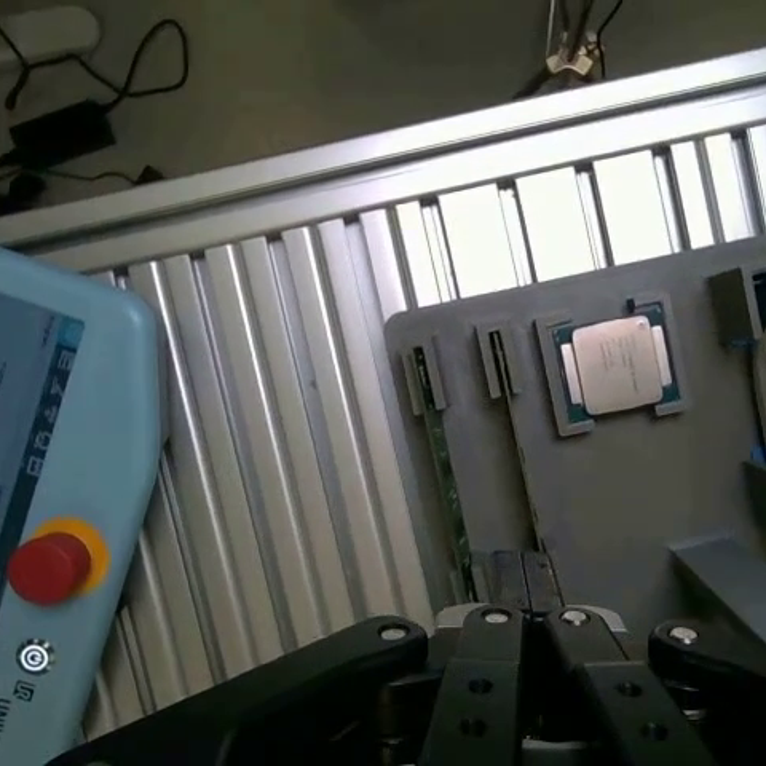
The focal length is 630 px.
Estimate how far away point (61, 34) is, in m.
1.155
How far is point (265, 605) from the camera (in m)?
0.323
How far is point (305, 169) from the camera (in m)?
0.313
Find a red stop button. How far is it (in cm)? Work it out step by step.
Position in the image: (48, 567)
Edges: (35, 538), (65, 599)
Size in pixels = sqrt((65 - 35)^2 + (599 - 538)^2) = 68 px
Actual size: about 3.0 cm
Depth = focal length * actual size / size in pixels = 630 * 3.0 / 68 = 27.8 cm
